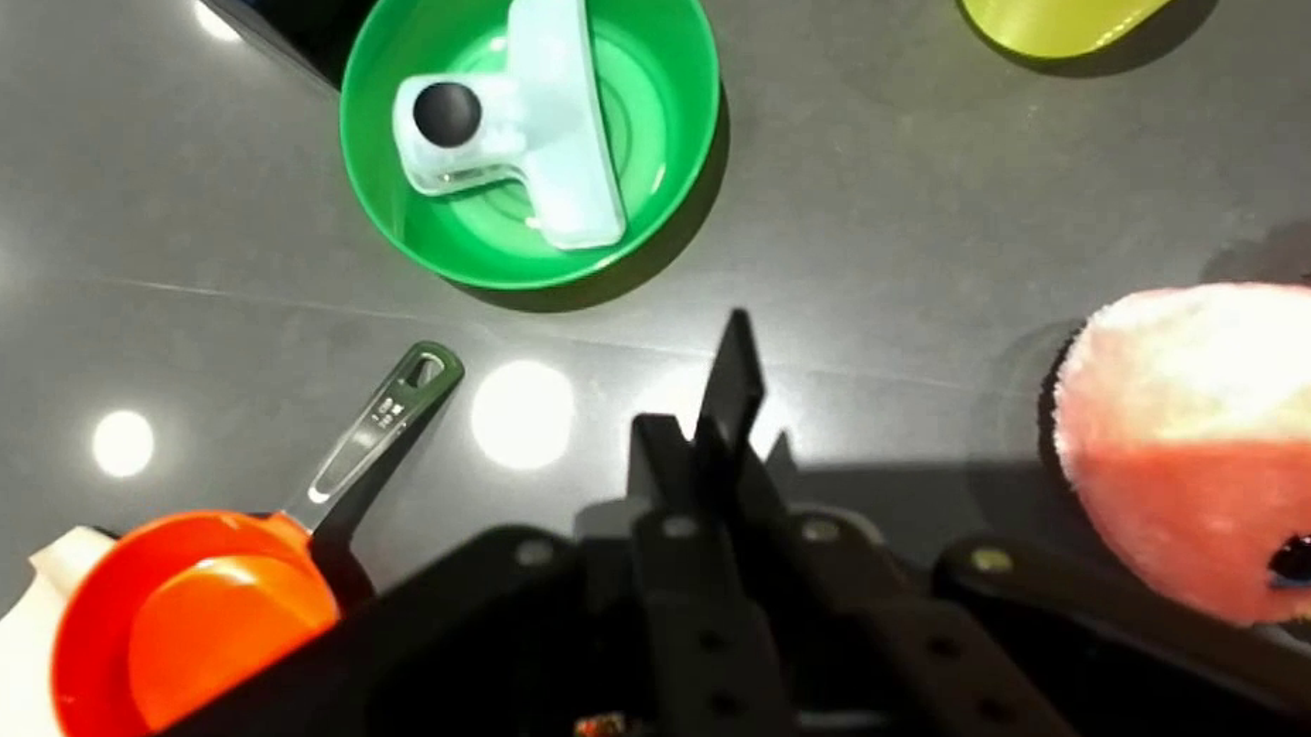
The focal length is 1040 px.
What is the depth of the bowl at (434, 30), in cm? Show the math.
Actual span ≈ 12.2 cm
Edges: (341, 101), (717, 101)
Span in the image = 717 - 341 = 376 px
Depth = focal length · actual span / span in the image = 1040 · 12.2 / 376 = 33.7 cm
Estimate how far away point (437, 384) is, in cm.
36.4
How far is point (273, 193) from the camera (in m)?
0.40
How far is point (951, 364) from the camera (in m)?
0.33
